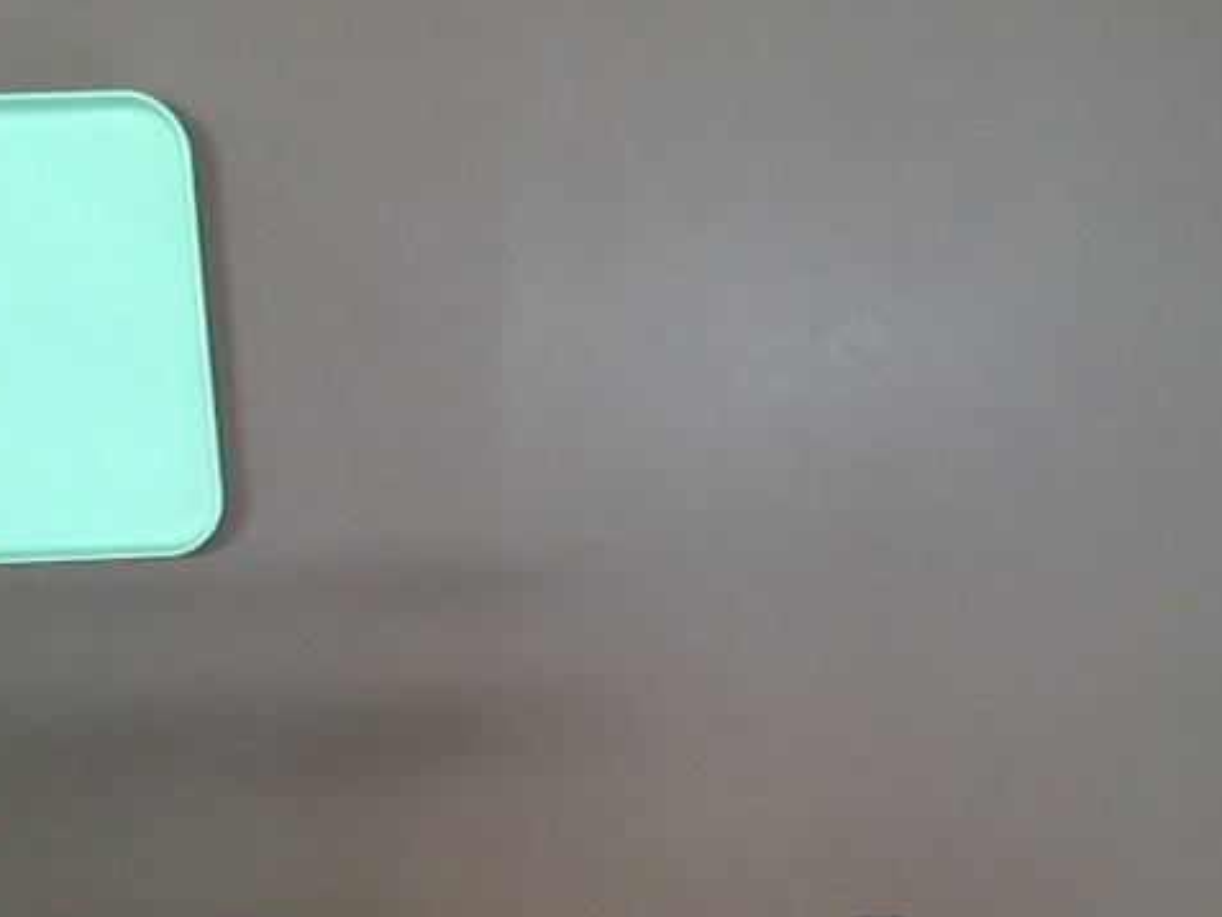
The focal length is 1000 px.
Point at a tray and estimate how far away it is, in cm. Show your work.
Pixel: (14, 390)
Edges: (2, 95), (14, 561)
Size in pixels = √((14 - 2)² + (561 - 95)²) = 466 px
Real size ≈ 26.9 cm
Depth = focal length · real size / size in pixels = 1000 · 26.9 / 466 = 57.7 cm
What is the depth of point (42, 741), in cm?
62.0
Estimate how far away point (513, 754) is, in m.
0.63
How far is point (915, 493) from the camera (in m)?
0.61
